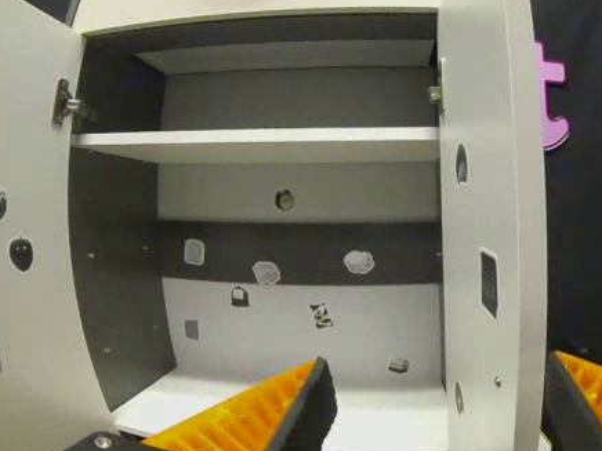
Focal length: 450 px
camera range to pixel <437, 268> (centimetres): 76.9
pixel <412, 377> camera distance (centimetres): 79.5
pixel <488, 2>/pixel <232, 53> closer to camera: pixel <488, 2>
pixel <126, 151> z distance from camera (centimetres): 62.6
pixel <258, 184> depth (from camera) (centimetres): 81.3
